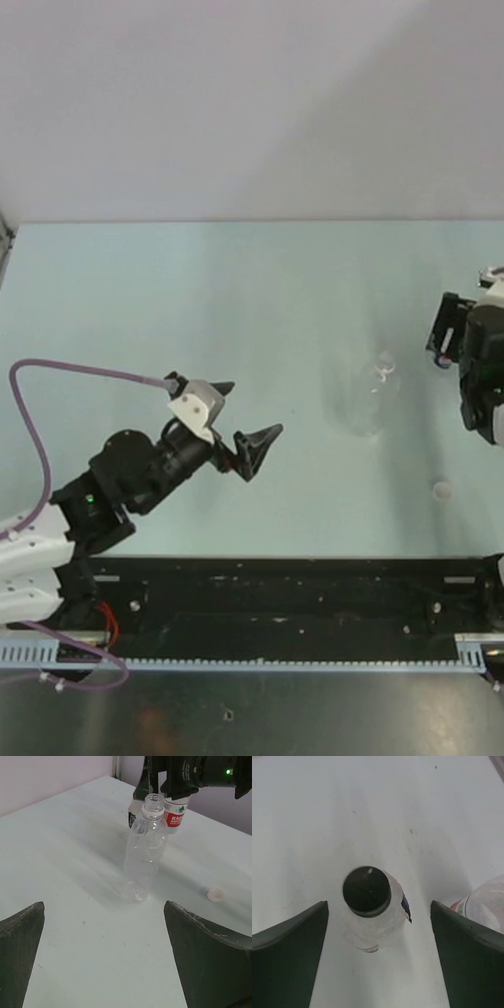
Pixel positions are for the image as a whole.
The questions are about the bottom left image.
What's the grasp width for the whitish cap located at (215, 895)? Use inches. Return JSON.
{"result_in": 1.2}
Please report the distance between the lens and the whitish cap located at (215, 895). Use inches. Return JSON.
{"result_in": 16.7}
